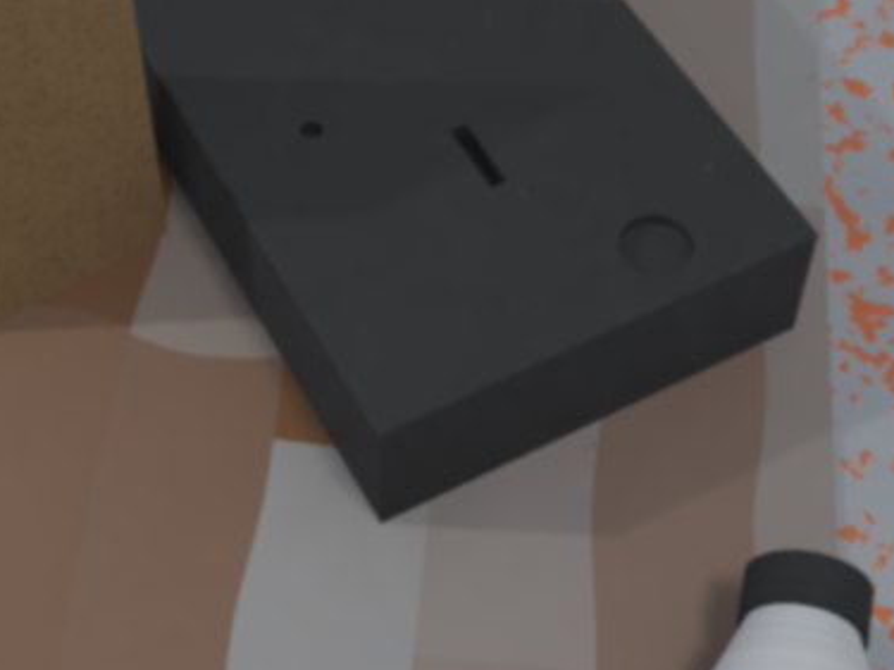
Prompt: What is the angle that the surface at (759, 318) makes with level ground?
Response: 90°.

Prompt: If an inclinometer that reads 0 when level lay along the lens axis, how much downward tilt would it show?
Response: 56°.

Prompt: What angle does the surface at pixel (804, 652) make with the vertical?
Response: 70°.

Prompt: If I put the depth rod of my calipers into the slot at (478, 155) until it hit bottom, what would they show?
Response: 1 centimetre.

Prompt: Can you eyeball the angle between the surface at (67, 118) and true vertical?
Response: 0°.

